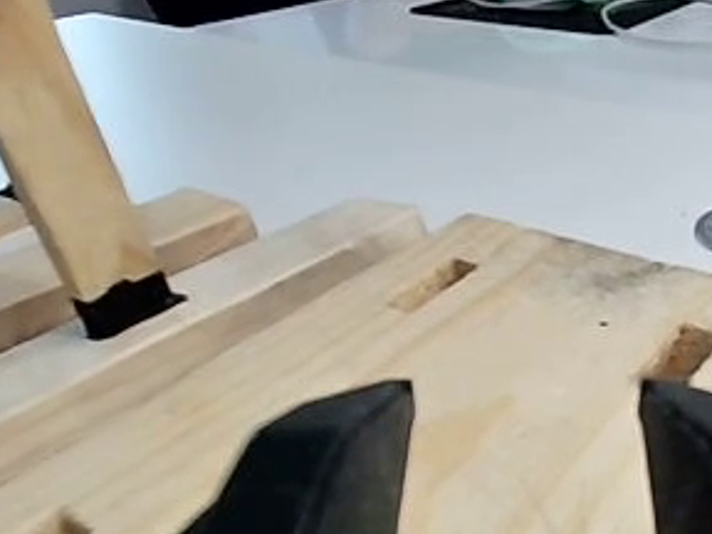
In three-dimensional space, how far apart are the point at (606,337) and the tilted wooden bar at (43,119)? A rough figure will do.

0.16 m.

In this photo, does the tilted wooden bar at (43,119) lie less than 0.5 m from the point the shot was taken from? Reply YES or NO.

YES.

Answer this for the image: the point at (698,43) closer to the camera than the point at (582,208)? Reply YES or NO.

NO.

